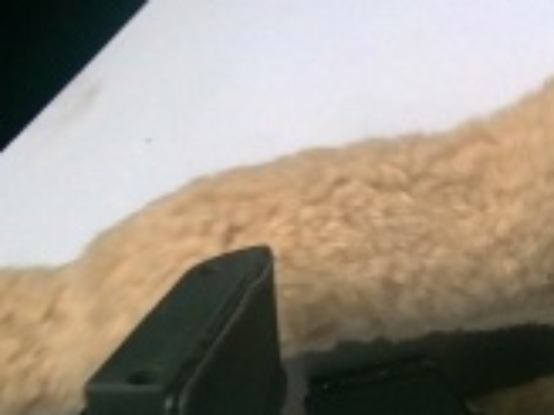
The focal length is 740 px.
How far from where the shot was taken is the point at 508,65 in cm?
28.8

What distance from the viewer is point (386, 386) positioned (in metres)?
0.162

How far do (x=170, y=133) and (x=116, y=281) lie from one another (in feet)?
0.949

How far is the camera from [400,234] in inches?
4.35

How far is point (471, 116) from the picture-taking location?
284 mm

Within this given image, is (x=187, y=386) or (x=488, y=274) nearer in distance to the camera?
(x=187, y=386)

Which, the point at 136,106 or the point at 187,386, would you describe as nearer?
the point at 187,386

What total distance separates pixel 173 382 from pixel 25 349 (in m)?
0.075

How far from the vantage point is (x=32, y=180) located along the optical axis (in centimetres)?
47.4

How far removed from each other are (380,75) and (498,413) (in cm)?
18.5

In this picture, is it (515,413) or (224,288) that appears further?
(515,413)

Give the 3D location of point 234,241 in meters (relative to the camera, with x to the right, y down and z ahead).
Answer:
(-0.006, 0.006, 0.121)

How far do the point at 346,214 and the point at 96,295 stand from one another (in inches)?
1.86

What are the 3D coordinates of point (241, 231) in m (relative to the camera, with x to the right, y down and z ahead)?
(-0.005, 0.004, 0.121)

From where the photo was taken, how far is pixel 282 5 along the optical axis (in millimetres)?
433

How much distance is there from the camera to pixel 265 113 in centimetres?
37.3

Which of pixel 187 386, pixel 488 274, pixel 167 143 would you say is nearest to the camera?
pixel 187 386

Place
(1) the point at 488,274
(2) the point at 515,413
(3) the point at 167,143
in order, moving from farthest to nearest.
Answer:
1. (3) the point at 167,143
2. (2) the point at 515,413
3. (1) the point at 488,274

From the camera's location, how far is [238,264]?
0.095 metres

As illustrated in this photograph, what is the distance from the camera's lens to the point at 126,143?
1.427ft

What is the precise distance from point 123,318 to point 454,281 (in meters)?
0.054

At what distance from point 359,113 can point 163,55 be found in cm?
19.2

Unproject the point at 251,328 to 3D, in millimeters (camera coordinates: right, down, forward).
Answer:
(-3, 14, 87)
